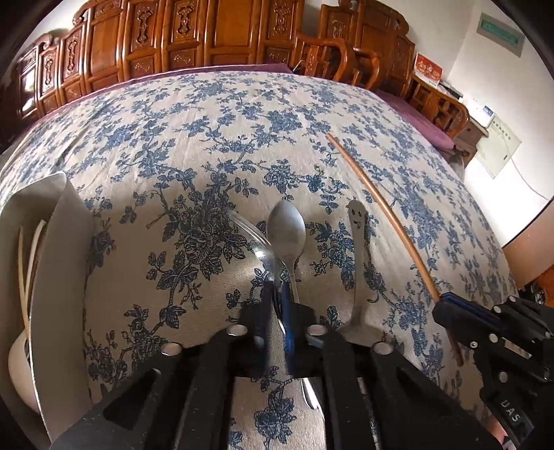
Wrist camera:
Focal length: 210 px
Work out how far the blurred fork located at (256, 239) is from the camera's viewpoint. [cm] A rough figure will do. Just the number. 16
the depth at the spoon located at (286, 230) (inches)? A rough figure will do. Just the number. 6
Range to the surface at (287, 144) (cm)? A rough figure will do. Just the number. 23
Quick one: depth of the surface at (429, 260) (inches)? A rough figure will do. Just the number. 7
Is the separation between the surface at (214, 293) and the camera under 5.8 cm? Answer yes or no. No.
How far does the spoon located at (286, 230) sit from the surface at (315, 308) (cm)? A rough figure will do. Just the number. 6
